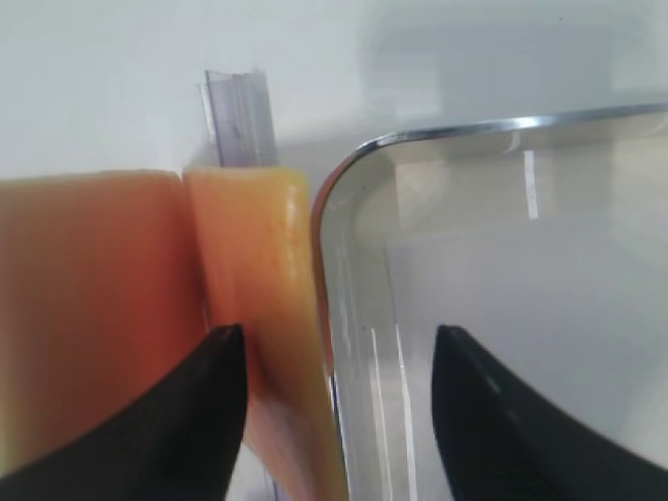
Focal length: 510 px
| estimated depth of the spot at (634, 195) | 0.162 metres. |
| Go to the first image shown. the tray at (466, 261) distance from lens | 0.174 metres. |
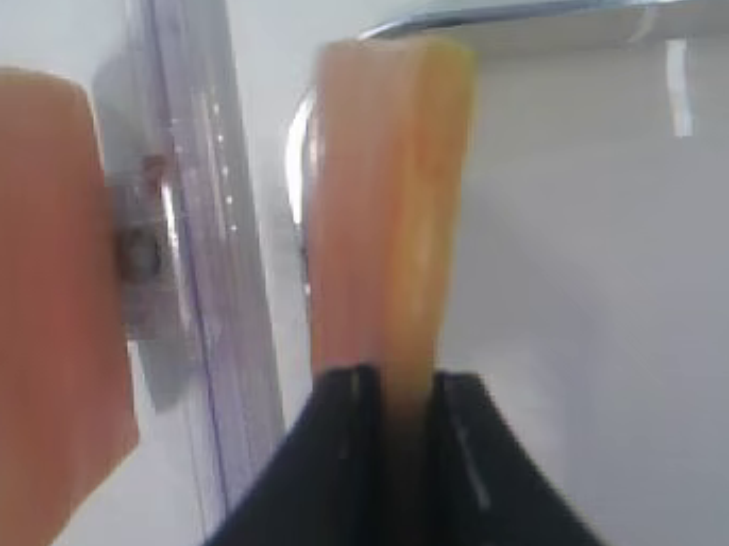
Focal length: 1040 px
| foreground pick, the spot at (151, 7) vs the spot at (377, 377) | The spot at (377, 377). |
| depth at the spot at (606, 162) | 0.230 metres. |
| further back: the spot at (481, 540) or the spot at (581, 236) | The spot at (581, 236). |
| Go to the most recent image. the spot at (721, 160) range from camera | 0.228 metres. |
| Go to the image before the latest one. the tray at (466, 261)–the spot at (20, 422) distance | 0.131 metres. |
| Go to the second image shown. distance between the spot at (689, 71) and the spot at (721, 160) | 0.021 metres. |
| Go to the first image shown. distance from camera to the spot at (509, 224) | 0.169 metres. |
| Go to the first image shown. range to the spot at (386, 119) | 0.165 metres. |
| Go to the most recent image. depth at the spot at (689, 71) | 0.224 metres. |
